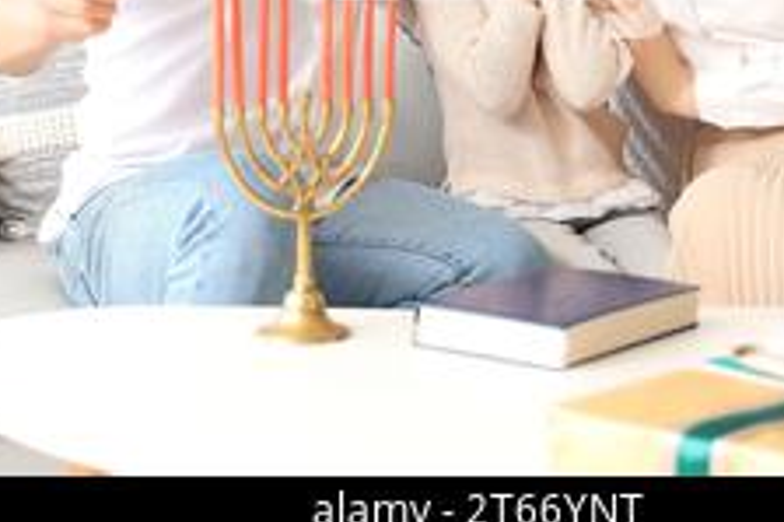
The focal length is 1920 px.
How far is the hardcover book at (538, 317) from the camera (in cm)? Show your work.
Opposite edges: (414, 317), (699, 317)
Physical size ~ 21.6 cm
Apparent size = 699 - 414 = 285 px
Distance = focal length * physical size / apparent size = 1920 * 21.6 / 285 = 145.5 cm
